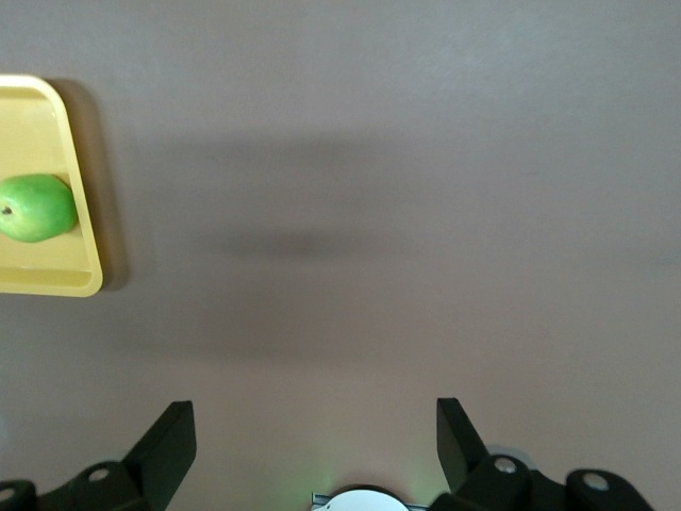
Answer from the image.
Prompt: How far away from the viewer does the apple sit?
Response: 447 millimeters

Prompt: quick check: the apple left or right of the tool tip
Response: left

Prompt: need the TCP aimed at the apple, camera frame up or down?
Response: up

